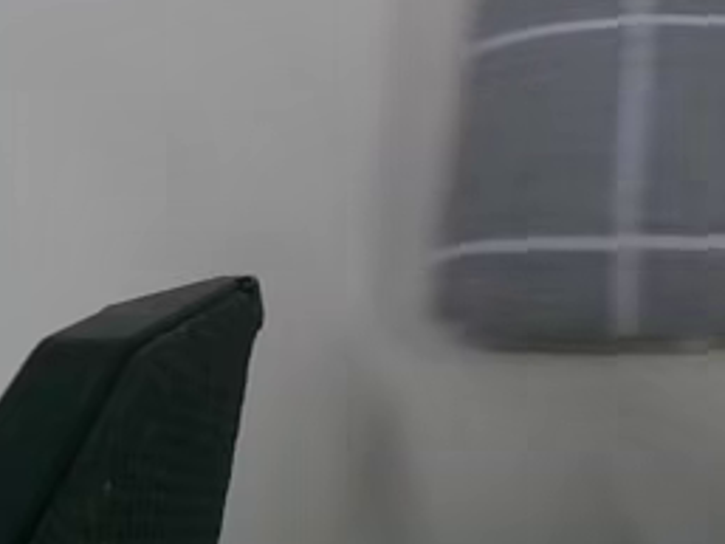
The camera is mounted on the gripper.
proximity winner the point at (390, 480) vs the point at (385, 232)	the point at (390, 480)
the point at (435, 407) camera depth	13.9 centimetres
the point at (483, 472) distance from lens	13.3 centimetres
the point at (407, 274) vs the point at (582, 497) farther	the point at (407, 274)
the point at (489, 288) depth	14.4 centimetres
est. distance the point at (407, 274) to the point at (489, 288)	1.4 centimetres
